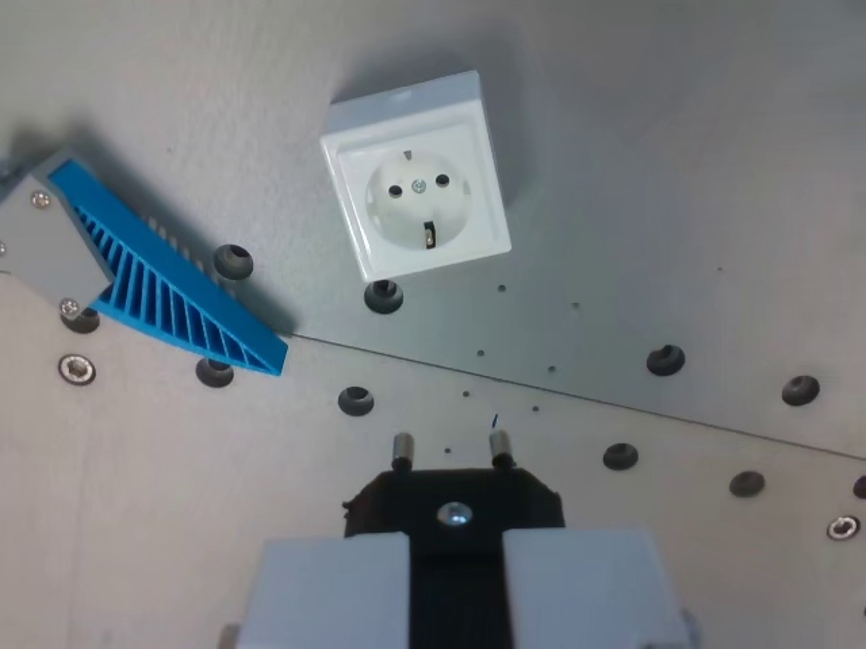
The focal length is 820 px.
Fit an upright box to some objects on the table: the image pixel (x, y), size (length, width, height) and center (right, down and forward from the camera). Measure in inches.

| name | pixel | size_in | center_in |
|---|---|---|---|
| white power socket | [413, 171] | [2.4, 2.3, 2.0] | [-0.2, -2.3, 12.6] |

